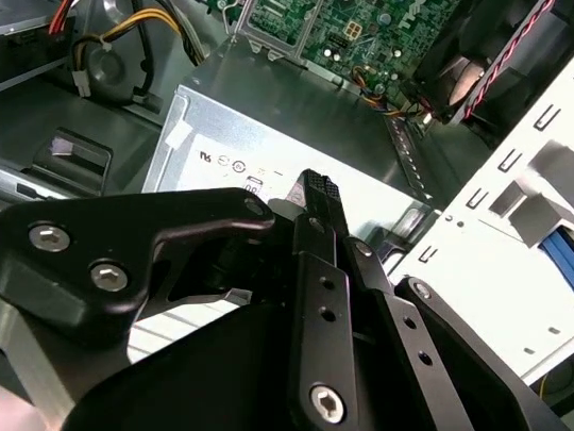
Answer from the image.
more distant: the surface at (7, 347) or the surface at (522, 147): The surface at (522, 147).
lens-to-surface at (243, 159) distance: 8.3 inches.
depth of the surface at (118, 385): 2.4 inches.
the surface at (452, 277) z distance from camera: 17.3 inches.
